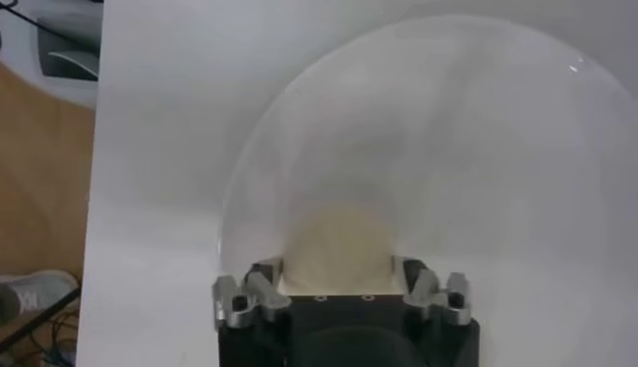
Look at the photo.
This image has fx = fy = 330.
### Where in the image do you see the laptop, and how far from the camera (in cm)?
I don't see a laptop.

